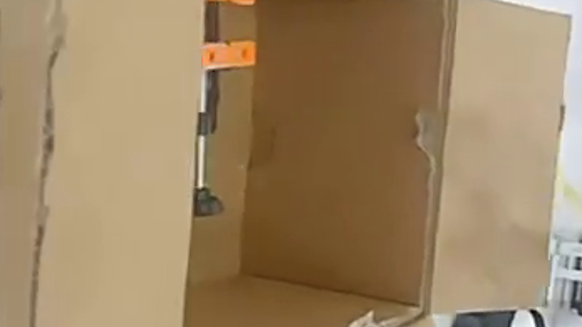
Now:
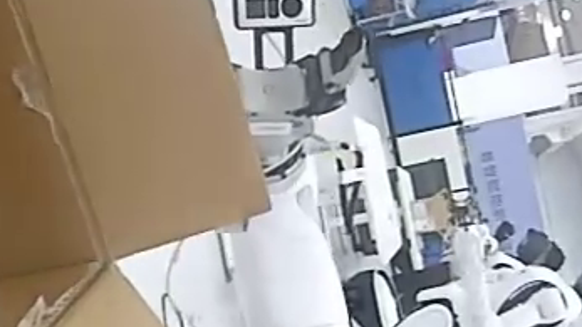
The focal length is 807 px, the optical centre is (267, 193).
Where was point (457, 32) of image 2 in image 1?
out of view
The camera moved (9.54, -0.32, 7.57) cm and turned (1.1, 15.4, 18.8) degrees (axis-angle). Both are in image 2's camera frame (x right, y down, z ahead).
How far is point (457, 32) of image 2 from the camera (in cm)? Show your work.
Match in image 1: out of view, so can't triangulate
Depth by eye: about 763.3 cm
